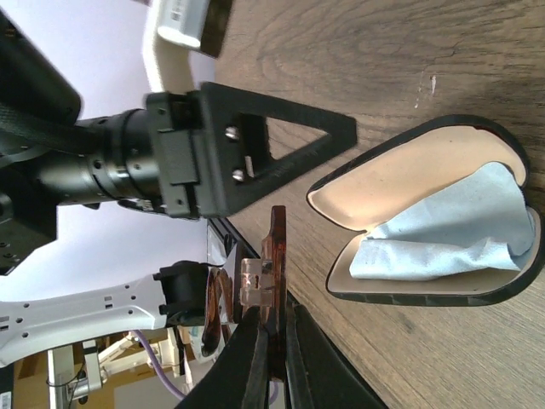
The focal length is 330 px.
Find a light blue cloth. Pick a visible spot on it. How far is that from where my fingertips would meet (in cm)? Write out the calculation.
Where the fingertips would meet: at (276, 324), depth ≈ 9.5 cm
Light blue cloth: at (473, 225), depth ≈ 19.1 cm
Forward = object depth - fingertip depth = 19.1 - 9.5 = 9.6 cm
Right of the fingertips ≈ 11.6 cm
Down from the fingertips ≈ -2.2 cm
Total distance = √(forward² + right² + down²) = √(9.6² + 11.6² + (-2.2)²) = 15.2 cm
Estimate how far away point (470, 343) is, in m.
0.208
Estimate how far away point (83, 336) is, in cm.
41.1
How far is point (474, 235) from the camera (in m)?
0.190
